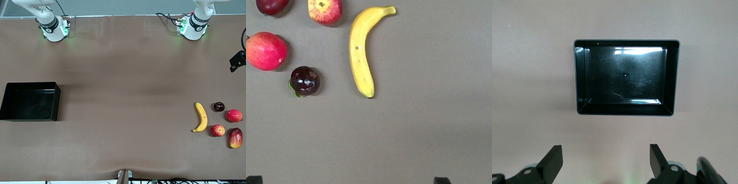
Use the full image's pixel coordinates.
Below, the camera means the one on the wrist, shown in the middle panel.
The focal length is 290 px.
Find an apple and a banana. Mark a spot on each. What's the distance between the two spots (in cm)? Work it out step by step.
Apple: at (325, 6), depth ≈ 54.7 cm
Banana: at (362, 50), depth ≈ 57.9 cm
Difference in the image plane ≈ 10.6 cm
Depth difference = 57.9 - 54.7 = 3.2 cm
Distance = √(difference in the image plane² + depth difference²) = √(10.6² + 3.2²) = 11.1 cm
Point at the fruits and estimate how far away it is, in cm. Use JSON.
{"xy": [305, 80], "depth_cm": 57.4}
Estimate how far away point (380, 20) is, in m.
0.607
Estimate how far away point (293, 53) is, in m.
0.620
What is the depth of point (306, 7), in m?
0.612
